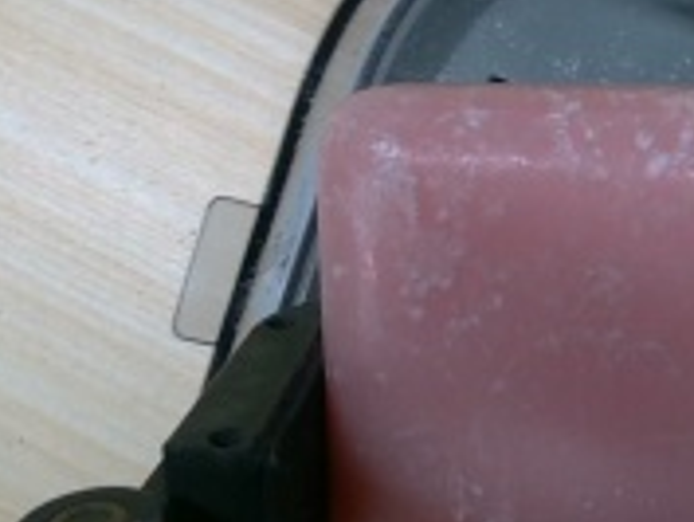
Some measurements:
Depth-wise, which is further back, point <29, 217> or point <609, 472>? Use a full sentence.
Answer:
Of point <29, 217> and point <609, 472>, the camera is farther from point <29, 217>.
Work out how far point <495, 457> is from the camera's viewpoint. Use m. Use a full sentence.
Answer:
The estimated depth of point <495, 457> from the camera is 0.075 m.
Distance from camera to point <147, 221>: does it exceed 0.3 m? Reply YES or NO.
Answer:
NO.
